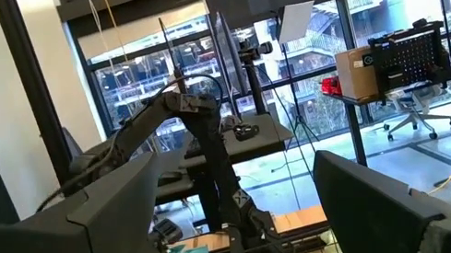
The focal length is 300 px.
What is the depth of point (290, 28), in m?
3.224
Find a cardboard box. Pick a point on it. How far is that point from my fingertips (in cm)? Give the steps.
Where the fingertips would meet: at (240, 162), depth ≈ 10.9 cm
Cardboard box: at (356, 74), depth ≈ 224.1 cm
Forward = object depth - fingertip depth = 224.1 - 10.9 = 213.2 cm
Right of the fingertips ≈ 108.2 cm
Down from the fingertips ≈ -30.4 cm
Straight-line distance = √(forward² + right² + down²) = √(213.2² + 108.2² + (-30.4)²) = 241.0 cm
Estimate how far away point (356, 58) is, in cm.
221.5
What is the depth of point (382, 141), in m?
3.279
